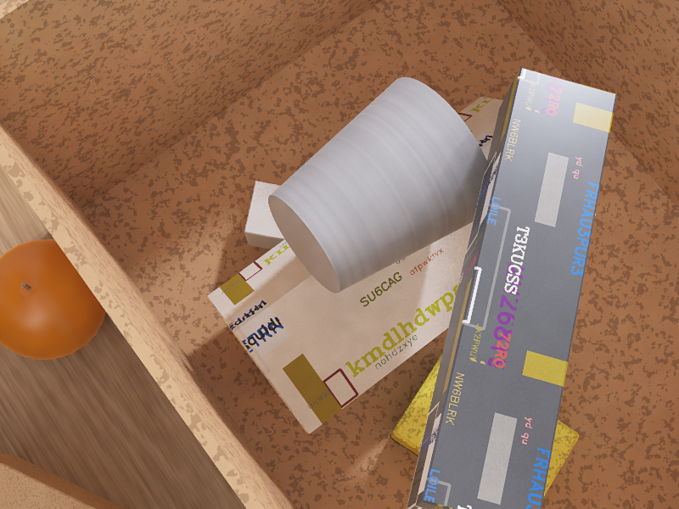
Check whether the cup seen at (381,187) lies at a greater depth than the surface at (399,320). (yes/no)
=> No
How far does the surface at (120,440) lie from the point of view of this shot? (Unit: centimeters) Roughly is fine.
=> ~57 centimetres
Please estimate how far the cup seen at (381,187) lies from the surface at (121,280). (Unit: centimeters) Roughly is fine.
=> ~15 centimetres
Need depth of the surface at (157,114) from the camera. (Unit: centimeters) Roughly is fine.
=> ~56 centimetres
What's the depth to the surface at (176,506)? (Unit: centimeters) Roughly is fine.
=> ~56 centimetres
